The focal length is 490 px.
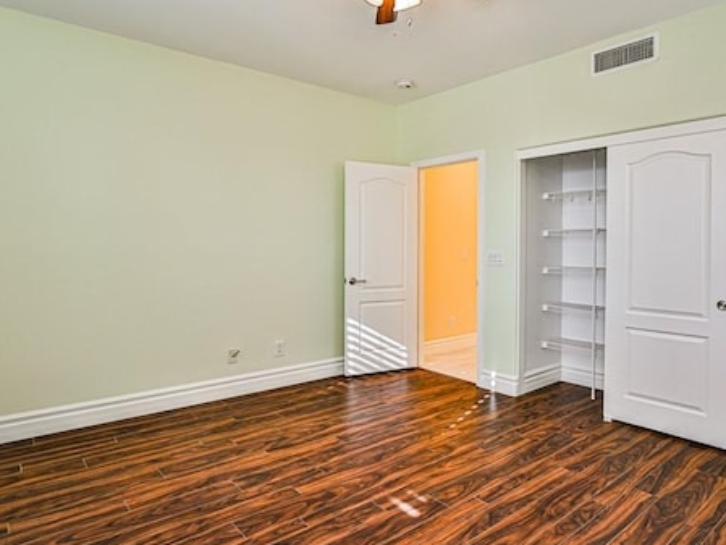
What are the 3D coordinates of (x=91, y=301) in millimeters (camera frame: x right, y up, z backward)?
(-1957, -204, -3649)

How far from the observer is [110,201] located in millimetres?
3692

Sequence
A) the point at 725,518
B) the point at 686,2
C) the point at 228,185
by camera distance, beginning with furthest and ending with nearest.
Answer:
the point at 228,185
the point at 686,2
the point at 725,518

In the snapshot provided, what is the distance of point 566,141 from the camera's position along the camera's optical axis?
385 centimetres

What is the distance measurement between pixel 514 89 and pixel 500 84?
0.17m

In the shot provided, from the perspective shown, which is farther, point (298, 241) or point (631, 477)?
point (298, 241)

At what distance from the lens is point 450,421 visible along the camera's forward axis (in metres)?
3.71

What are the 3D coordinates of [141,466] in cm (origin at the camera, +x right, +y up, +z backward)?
(-132, -115, -305)

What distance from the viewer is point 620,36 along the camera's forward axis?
3438 millimetres

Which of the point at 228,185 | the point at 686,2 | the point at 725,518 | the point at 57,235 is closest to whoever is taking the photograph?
the point at 725,518

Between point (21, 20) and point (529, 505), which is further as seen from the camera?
point (21, 20)

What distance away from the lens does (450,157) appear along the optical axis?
478 cm

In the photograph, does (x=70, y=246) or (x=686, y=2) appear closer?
(x=686, y=2)

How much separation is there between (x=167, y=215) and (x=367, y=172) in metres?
1.94

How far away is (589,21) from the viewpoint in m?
3.23

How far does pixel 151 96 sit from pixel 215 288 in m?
1.60

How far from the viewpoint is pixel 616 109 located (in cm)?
352

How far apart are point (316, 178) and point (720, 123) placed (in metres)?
3.24

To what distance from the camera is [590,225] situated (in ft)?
14.8

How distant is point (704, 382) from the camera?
3191 mm

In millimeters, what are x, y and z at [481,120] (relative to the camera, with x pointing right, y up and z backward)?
(1096, 1412, -4485)

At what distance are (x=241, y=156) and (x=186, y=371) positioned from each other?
6.11 ft

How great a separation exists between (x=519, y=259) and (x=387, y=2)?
2509 millimetres
